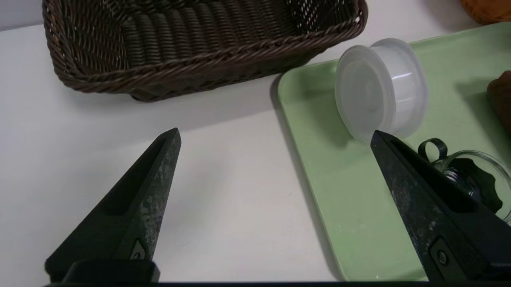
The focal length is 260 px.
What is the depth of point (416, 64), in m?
0.226
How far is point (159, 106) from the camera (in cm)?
32.5
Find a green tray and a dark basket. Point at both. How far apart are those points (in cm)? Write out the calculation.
Green tray: at (465, 57), depth ≈ 36.1 cm
Dark basket: at (155, 50), depth ≈ 33.4 cm
Gap across the image ≈ 42.9 cm
Depth gap = 36.1 - 33.4 = 2.7 cm
Straight-line distance = √(gap across the image² + depth gap²) = √(42.9² + 2.7²) = 43.0 cm
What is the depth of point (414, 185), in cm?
8.9
